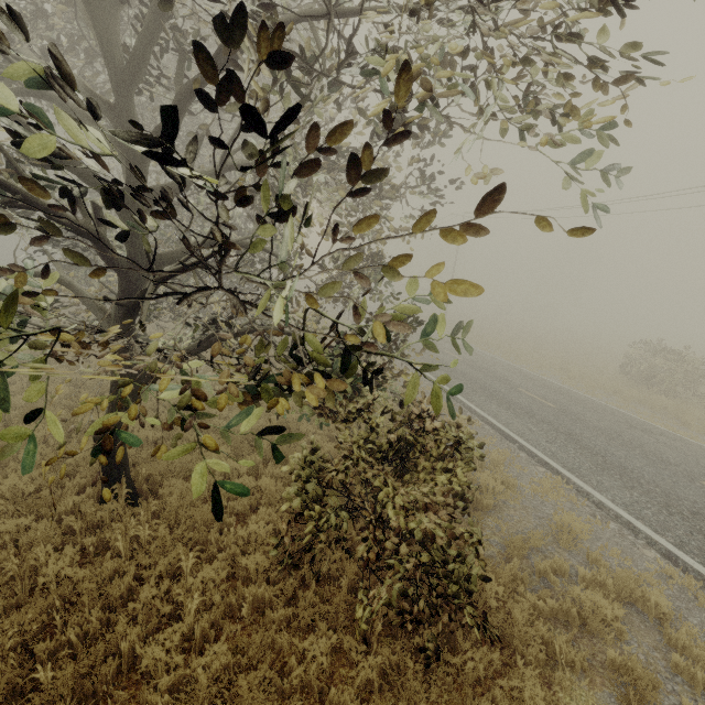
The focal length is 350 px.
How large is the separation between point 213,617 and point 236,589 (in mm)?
757

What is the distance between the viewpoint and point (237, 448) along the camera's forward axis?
28.7 ft

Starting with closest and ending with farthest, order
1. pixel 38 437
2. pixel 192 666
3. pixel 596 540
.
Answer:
pixel 192 666, pixel 596 540, pixel 38 437

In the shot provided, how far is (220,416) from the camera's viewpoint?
10.5m

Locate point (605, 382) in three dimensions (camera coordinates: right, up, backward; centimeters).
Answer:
(1464, -175, -2041)

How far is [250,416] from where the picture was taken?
227cm

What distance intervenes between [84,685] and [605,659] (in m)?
6.45

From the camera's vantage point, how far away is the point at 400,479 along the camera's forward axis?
4.99 m

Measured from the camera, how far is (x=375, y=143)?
697 centimetres

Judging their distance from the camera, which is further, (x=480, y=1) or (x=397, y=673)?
(x=397, y=673)

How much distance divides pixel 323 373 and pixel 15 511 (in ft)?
24.1

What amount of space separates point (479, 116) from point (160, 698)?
6659 millimetres

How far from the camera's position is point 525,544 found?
6.56m

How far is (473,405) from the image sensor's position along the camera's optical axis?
13.8 metres

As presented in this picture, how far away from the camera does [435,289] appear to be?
1.74 metres

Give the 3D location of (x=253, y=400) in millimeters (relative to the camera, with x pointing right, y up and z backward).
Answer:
(-870, -423, -3111)

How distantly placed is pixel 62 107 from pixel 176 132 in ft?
23.1

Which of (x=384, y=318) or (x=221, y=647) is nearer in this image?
(x=384, y=318)

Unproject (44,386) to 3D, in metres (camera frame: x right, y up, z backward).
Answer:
(-1.64, -0.18, -1.88)

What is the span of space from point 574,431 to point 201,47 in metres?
14.0

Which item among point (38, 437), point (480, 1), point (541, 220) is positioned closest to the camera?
point (541, 220)

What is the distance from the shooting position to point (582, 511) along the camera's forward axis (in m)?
8.05
